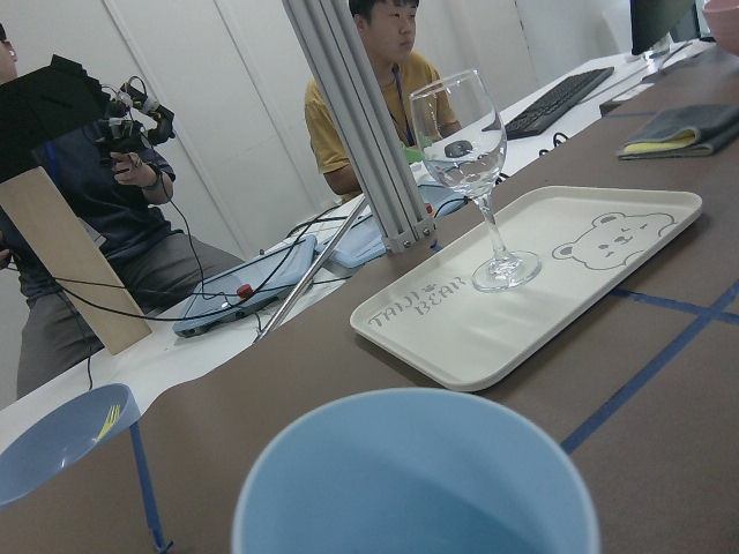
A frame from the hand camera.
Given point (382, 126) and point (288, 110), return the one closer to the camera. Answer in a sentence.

Between point (382, 126) and point (288, 110), the one closer to the camera is point (382, 126).

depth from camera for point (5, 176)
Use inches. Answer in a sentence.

From where the picture was taken, point (5, 176) is about 39 inches away.

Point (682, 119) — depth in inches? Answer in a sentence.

In camera coordinates, point (682, 119) has a depth of 26 inches.

